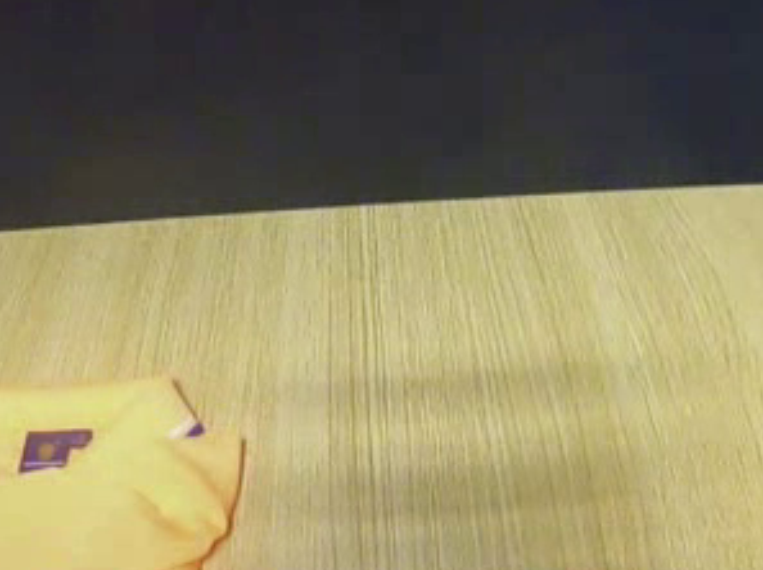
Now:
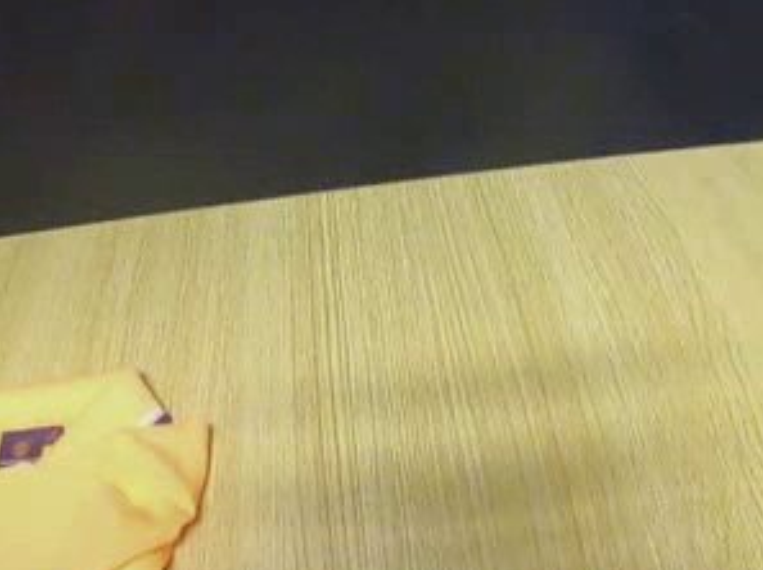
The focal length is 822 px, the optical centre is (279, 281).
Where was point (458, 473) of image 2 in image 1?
[490, 500]
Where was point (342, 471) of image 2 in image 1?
[371, 483]
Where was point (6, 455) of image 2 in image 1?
[32, 457]
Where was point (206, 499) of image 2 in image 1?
[237, 514]
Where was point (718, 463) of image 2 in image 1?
[743, 503]
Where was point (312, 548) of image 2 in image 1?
[332, 554]
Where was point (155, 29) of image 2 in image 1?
[213, 31]
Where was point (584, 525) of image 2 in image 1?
[608, 551]
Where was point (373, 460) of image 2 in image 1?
[406, 482]
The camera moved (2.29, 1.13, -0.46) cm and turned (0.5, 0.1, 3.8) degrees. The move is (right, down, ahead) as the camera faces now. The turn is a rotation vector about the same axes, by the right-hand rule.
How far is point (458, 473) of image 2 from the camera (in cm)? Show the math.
Match in image 1: (490, 500)
Lens distortion: too large to triangulate
Estimated depth ≈ 37.4 cm
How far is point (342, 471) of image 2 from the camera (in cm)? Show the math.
Match in image 1: (371, 483)
Lens distortion: too large to triangulate
Estimated depth ≈ 38.9 cm
